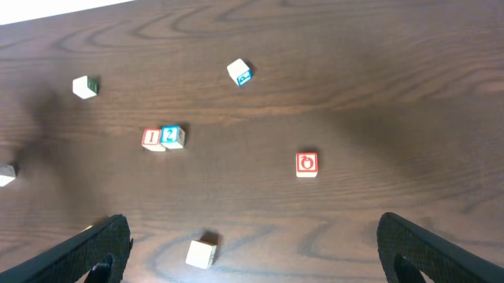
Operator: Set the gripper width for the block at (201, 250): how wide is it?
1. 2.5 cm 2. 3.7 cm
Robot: 2
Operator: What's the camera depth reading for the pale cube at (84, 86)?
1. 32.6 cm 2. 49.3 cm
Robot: 2
